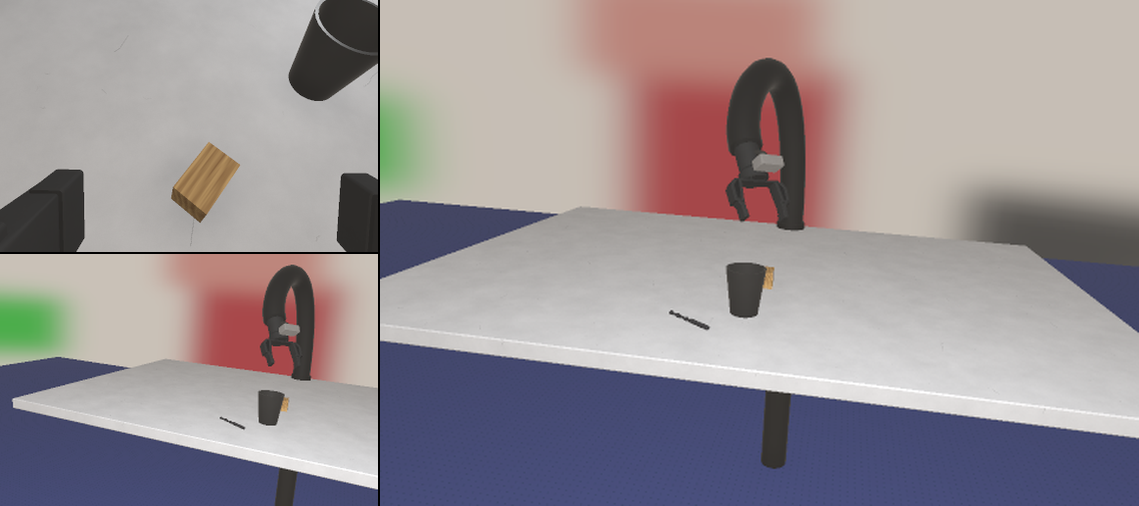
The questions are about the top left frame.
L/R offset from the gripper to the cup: 11.5 cm to the right
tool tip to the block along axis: 10.2 cm
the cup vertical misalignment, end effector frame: 5.8 cm up
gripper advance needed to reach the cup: 14.2 cm
